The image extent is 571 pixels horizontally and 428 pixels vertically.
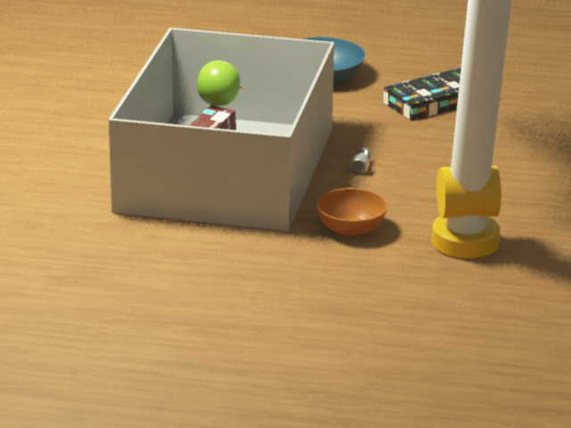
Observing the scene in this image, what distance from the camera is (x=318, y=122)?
11.205 feet

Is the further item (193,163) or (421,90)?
(421,90)

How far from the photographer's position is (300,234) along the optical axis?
3.212 metres

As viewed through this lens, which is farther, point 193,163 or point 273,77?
point 273,77

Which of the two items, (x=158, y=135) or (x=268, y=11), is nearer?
(x=158, y=135)

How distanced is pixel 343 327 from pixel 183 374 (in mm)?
270

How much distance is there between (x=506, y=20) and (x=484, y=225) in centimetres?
38.6

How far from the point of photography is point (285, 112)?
11.712 feet

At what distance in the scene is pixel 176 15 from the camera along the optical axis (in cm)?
404.7

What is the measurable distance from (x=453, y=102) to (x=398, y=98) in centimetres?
10.5

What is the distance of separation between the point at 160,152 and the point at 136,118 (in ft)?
0.569

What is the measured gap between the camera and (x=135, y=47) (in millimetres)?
3896

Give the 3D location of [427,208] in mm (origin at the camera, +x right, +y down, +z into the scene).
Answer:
(238, -10, 3301)

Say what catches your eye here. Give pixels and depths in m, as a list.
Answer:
- box [425, 94]: 3.625 m

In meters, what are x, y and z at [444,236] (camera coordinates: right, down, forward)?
(0.254, 0.036, 3.143)

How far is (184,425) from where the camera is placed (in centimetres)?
271.7

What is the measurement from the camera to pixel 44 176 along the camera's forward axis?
11.115ft

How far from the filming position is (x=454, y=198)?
10.186ft
